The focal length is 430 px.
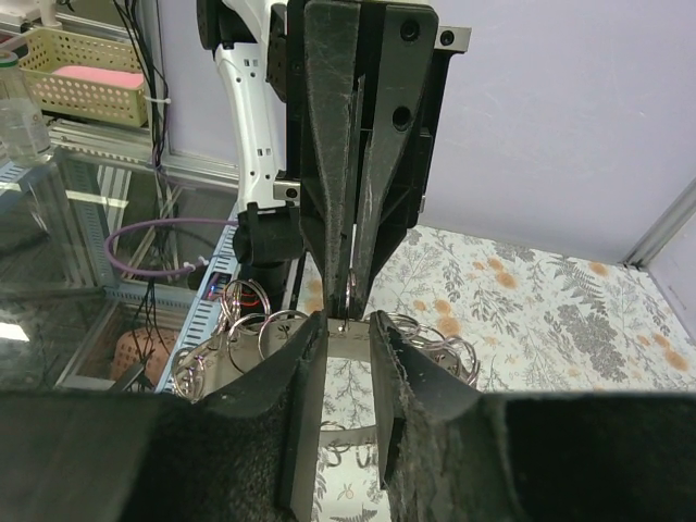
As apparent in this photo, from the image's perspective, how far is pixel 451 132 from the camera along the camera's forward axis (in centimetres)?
76.3

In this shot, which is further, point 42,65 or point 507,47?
point 42,65

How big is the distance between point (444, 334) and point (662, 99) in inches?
21.44

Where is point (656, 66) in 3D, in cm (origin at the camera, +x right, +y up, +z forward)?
(48.6, 31.8, 67.1)

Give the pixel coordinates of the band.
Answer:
(349, 330)

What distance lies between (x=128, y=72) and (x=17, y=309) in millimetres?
696

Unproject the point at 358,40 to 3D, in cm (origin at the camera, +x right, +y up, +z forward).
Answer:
(0.3, 8.8, 16.5)

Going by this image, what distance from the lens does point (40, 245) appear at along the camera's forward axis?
1.994 ft

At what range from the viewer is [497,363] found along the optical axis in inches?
24.25

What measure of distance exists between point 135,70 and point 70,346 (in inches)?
29.92

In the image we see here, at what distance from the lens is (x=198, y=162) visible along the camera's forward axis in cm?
81.1

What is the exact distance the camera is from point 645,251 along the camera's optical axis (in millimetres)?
903

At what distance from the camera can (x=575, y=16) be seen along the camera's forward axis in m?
0.631

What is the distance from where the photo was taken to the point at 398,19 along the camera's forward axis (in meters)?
0.159

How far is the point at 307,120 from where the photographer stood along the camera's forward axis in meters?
0.187

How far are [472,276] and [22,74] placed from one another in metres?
0.781

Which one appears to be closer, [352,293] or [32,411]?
[32,411]

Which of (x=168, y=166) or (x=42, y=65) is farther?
(x=42, y=65)
